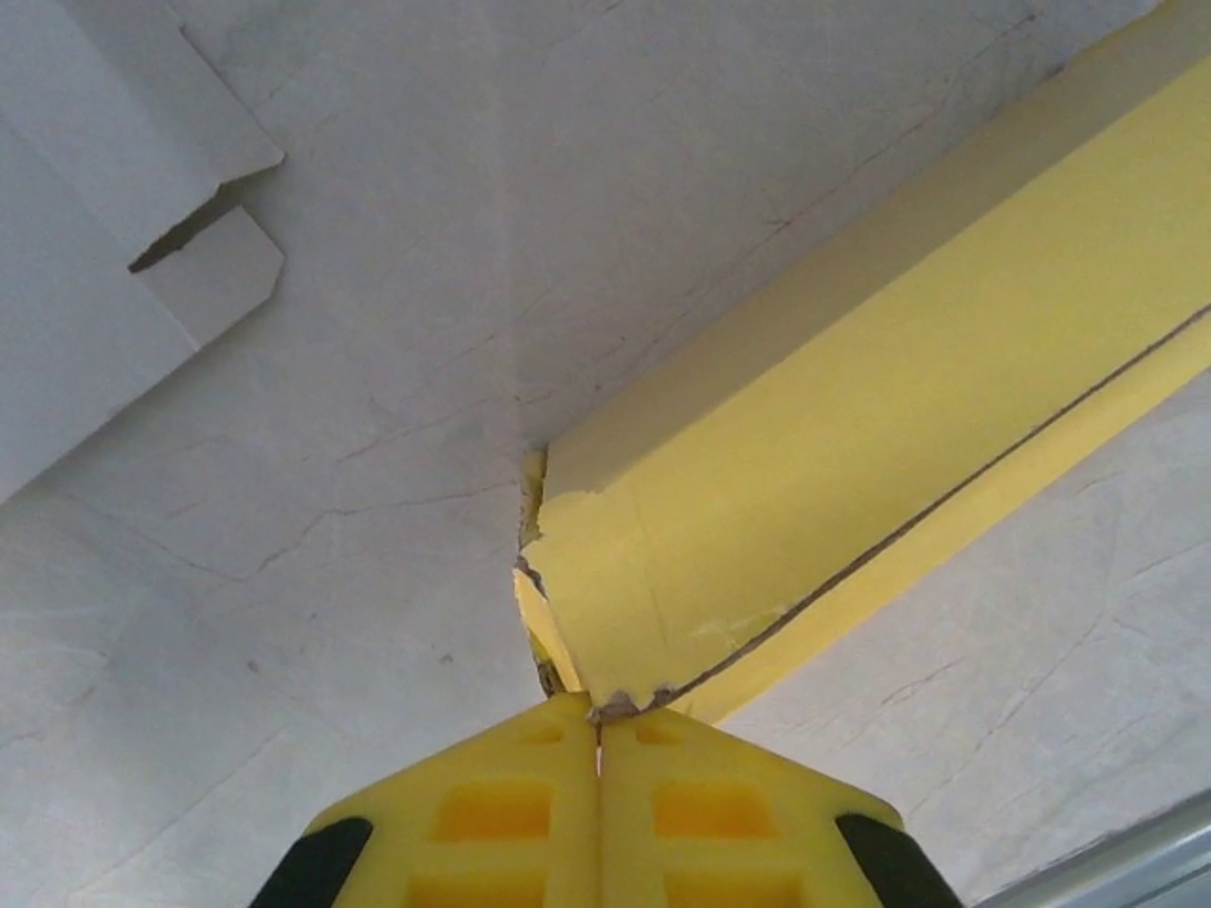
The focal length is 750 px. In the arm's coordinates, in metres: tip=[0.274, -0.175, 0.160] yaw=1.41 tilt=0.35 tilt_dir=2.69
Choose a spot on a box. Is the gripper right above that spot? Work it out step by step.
Box: at (852, 456)
Spot straight below the gripper: (548, 516)
Error right in the image ≈ 0.036 m
Error up in the image ≈ 0.034 m
Image right, in the arm's axes = (cos(yaw), sin(yaw)) = (cos(1.41), sin(1.41)) = (0.160, 0.987)
Image up, in the arm's axes = (-sin(yaw), cos(yaw)) = (-0.987, 0.160)
Move = error right × image right + error up × image up = 0.036 × (0.160, 0.987) + 0.034 × (-0.987, 0.160) = (-0.028, 0.041) m
New position = tip + move = (0.274, -0.175) + (-0.028, 0.041) = (0.246, -0.134) m
Length of the move = √((-0.028)² + 0.041²) = 0.050 m
Lined up (within 0.02 m)? 0.050 ≥ 0.02, so no
